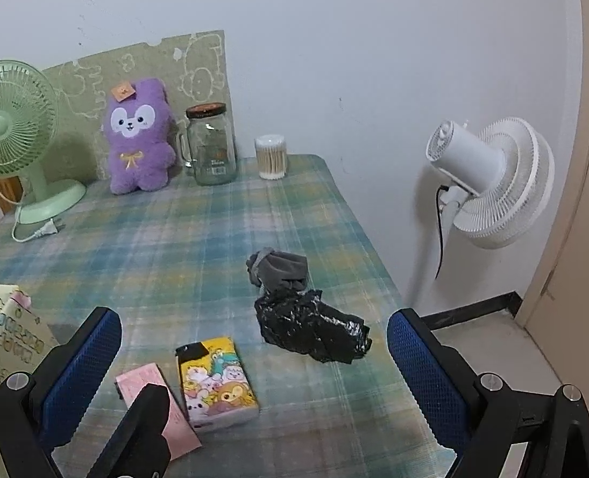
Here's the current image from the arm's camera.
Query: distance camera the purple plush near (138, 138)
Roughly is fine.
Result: about 53 cm
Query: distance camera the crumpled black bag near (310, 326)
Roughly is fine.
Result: about 27 cm
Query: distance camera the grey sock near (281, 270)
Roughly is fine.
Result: about 32 cm
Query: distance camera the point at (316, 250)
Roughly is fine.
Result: about 41 cm
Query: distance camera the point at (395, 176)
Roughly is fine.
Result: about 77 cm
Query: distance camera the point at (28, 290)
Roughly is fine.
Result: about 34 cm
